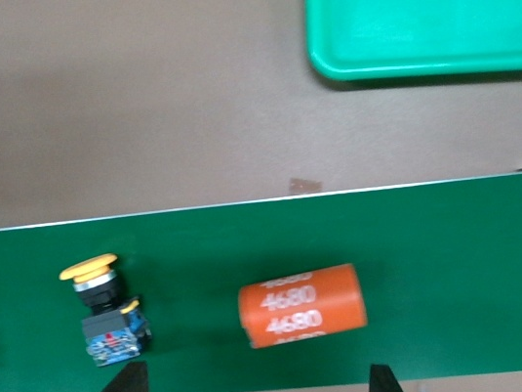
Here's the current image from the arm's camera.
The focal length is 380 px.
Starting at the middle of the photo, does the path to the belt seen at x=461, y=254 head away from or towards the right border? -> Towards.
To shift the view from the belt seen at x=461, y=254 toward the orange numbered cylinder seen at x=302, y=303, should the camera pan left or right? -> Left.
